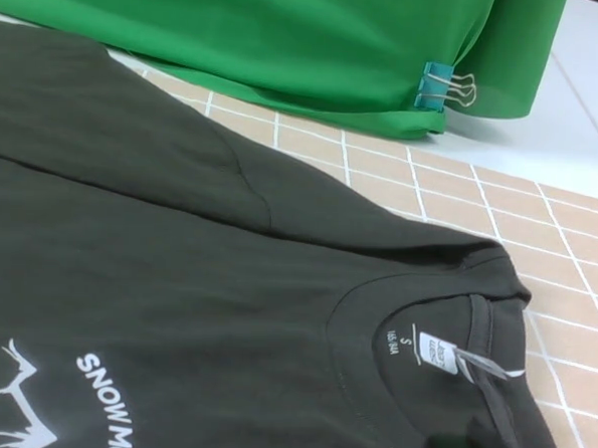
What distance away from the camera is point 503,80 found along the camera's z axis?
604 millimetres

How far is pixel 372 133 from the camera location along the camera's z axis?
23.46 inches

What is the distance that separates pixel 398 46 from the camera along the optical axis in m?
0.580

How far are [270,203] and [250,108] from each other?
0.111 metres

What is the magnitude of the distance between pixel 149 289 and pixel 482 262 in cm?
17.8

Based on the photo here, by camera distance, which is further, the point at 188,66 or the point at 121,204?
the point at 188,66

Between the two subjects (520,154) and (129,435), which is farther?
(520,154)

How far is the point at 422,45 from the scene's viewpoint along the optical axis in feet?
1.896

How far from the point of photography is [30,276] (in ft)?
1.284

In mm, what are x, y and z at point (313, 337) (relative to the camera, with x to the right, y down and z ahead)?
(6, 51, 409)

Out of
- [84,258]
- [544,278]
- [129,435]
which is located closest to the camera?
[129,435]

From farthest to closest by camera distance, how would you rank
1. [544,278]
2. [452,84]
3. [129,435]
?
[452,84], [544,278], [129,435]

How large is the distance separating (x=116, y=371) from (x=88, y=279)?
6.1 centimetres

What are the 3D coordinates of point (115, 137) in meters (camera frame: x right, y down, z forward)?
(-0.103, -0.049, 0.505)

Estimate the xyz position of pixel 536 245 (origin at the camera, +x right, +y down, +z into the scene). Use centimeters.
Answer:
(13.3, 1.3, 52.8)

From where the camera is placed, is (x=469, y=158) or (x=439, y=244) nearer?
(x=439, y=244)

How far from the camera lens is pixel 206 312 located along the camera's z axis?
1.326 ft

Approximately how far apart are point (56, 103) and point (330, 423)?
0.858 feet

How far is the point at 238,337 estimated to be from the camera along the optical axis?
39.5cm

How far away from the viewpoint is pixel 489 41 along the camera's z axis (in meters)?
0.593

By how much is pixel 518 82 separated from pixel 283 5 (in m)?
0.159

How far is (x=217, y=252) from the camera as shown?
1.462 feet

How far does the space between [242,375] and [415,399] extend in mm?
75
